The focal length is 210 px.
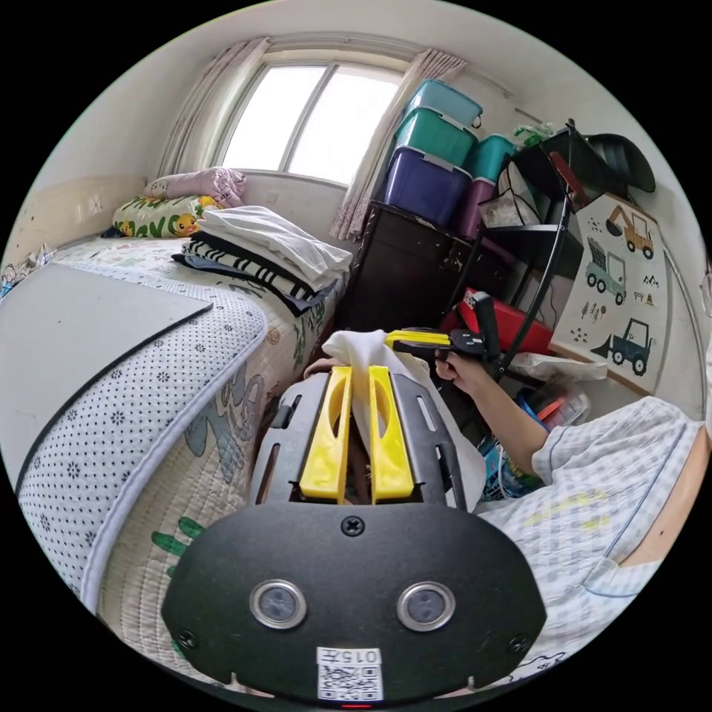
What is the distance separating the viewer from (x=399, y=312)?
1416 mm

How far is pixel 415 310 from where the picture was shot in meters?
1.391

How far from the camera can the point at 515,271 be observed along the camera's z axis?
1.120 metres

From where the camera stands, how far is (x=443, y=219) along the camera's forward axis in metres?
1.077

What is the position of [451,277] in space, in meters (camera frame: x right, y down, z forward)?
(0.620, -0.570, 1.230)

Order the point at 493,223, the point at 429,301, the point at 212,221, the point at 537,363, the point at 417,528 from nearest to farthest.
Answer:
the point at 417,528, the point at 212,221, the point at 537,363, the point at 493,223, the point at 429,301

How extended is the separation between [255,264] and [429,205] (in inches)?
45.17

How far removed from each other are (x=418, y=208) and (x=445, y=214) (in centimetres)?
17.8

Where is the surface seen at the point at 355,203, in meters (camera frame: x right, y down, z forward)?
(-0.017, -1.361, 1.473)

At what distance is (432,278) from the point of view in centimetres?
125.4

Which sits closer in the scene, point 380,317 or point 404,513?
point 404,513

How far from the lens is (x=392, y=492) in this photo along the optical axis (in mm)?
62

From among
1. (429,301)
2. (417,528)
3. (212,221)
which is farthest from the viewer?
(429,301)

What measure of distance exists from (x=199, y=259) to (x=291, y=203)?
69.43 inches

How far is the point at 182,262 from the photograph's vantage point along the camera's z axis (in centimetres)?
52.0

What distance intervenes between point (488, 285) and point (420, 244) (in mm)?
535

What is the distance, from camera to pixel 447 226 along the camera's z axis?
1.117 meters

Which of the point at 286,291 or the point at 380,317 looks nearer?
the point at 286,291

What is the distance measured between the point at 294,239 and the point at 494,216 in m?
1.100

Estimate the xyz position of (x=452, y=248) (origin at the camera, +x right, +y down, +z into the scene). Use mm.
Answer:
(601, -722, 1121)

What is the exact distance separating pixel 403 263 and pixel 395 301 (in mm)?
261

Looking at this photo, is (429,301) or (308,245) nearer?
(308,245)

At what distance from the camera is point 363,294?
4.507 ft
